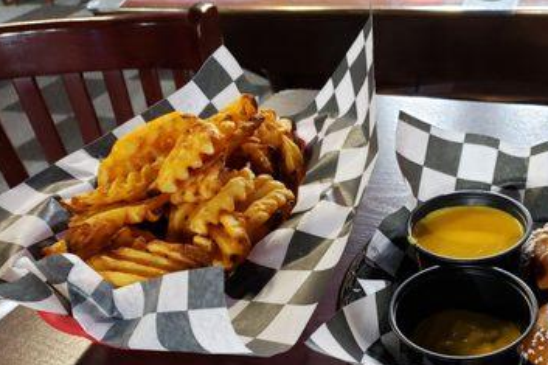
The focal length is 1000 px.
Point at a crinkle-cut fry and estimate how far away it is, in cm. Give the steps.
Location: (201, 151)
Edges: (154, 184), (258, 115)
Apparent size = √((258 - 154)² + (184 - 115)²) = 125 px
Real size ≈ 6.9 cm
Distance from the camera = focal length · real size / apparent size = 1000 · 6.9 / 125 = 55.2 cm
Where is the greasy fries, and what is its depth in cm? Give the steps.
Location: (187, 194)
Edges: (47, 253), (298, 142)
Apparent size = √((298 - 47)² + (253 - 142)²) = 274 px
Real size ≈ 15.6 cm
Distance from the camera = focal length · real size / apparent size = 1000 · 15.6 / 274 = 56.9 cm
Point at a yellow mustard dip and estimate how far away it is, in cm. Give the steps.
Location: (468, 232)
Edges: (412, 233), (523, 230)
Apparent size = √((523 - 412)² + (233 - 230)²) = 111 px
Real size ≈ 6.3 cm
Distance from the camera = focal length · real size / apparent size = 1000 · 6.3 / 111 = 56.8 cm
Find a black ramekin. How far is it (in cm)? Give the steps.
Location: (464, 297)
Edges: (395, 292), (523, 337)
Apparent size = √((523 - 395)² + (337 - 292)²) = 136 px
Real size ≈ 6.9 cm
Distance from the camera = focal length · real size / apparent size = 1000 · 6.9 / 136 = 50.7 cm
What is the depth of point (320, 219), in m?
0.566
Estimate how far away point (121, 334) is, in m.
0.505
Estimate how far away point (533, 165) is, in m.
0.615
